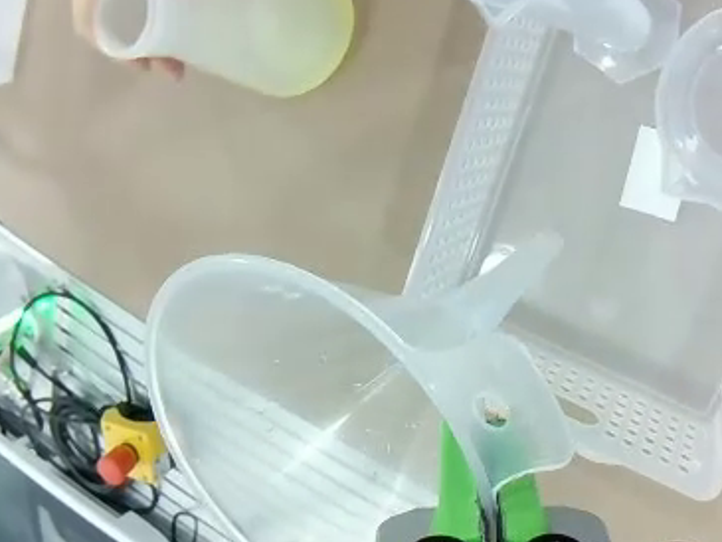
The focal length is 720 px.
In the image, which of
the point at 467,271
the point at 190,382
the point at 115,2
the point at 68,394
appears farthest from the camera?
the point at 68,394

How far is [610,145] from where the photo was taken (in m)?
0.410

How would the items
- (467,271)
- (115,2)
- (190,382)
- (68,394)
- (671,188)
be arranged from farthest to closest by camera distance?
(68,394) → (467,271) → (671,188) → (115,2) → (190,382)

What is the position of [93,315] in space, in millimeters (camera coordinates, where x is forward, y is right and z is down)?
(879, -343, 55)

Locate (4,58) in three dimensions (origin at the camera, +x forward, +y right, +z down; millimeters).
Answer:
(627, -354, -206)

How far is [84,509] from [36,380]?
188 mm

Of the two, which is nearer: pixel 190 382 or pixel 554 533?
pixel 554 533

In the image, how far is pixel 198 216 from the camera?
0.573 meters

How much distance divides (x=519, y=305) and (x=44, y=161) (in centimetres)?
47.3

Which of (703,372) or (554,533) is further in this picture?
(703,372)

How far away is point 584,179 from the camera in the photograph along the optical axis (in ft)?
1.388

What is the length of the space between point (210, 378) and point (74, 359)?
0.830m

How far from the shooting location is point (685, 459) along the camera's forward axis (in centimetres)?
38.2

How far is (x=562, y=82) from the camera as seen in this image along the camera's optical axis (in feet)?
1.360

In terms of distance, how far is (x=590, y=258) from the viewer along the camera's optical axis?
43.3cm

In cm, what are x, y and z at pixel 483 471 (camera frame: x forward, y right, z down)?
(12.0, 2.1, 3.5)

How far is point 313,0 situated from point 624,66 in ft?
0.642

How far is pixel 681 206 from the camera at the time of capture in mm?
398

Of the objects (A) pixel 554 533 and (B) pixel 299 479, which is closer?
(A) pixel 554 533

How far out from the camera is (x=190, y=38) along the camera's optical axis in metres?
0.361

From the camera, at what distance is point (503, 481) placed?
0.402 ft

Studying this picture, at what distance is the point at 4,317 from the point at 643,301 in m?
0.797

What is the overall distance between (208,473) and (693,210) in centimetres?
33.2
